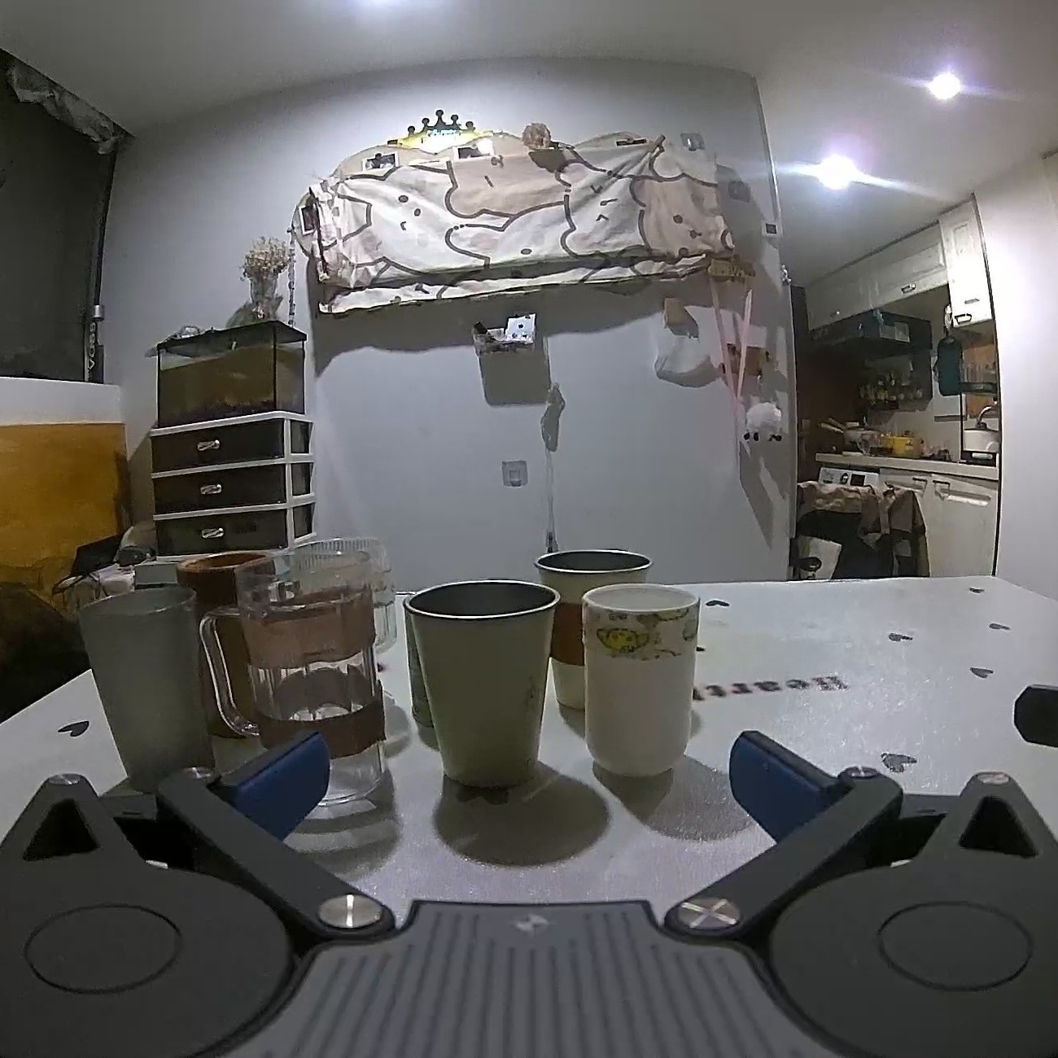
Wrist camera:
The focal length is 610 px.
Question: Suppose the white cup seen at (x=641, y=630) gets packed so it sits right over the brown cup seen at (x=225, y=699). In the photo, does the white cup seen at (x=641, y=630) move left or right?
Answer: left

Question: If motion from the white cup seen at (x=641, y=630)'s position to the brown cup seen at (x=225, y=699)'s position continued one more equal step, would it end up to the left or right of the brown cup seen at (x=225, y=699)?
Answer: left

